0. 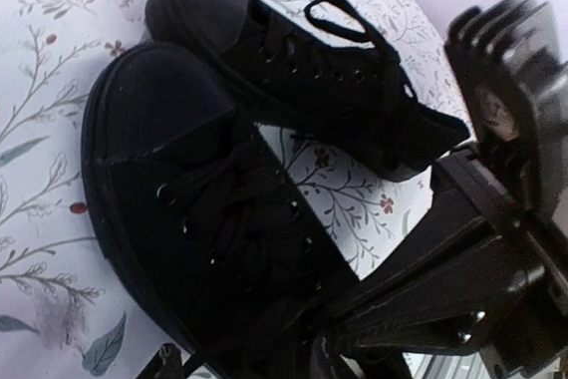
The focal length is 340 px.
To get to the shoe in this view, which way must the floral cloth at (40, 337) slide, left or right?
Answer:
right
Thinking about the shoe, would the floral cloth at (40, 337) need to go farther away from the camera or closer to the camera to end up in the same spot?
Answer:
farther
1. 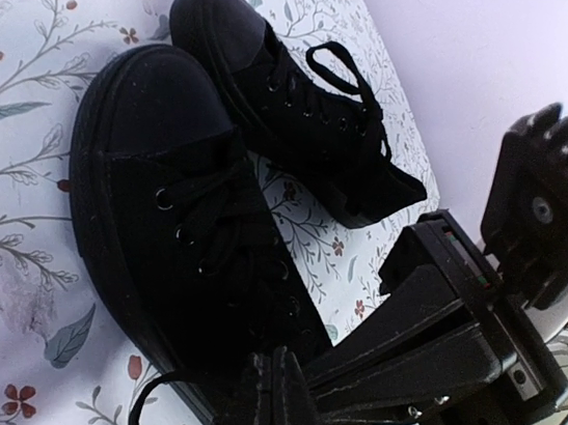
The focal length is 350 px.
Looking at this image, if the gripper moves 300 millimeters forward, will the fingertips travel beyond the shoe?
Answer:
Yes.
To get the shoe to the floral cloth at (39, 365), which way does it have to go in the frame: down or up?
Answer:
down
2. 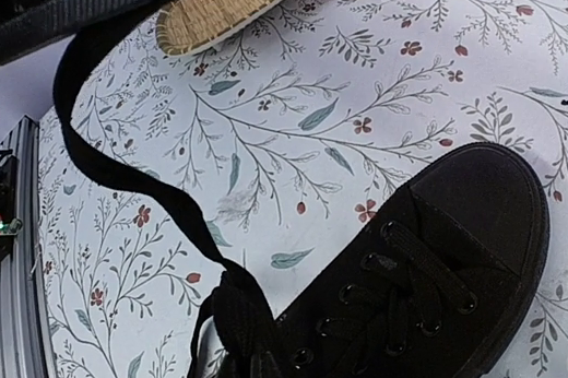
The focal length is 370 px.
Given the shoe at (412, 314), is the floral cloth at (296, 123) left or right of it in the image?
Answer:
left
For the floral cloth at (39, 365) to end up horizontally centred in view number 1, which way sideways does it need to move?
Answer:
right
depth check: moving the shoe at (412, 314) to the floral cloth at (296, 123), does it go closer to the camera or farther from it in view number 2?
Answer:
farther
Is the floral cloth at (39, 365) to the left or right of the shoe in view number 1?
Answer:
left
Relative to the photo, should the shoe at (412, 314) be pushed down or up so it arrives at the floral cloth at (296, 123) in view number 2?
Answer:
up
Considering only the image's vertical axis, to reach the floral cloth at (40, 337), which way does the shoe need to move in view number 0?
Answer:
down
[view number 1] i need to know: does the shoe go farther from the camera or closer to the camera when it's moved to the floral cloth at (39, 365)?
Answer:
closer
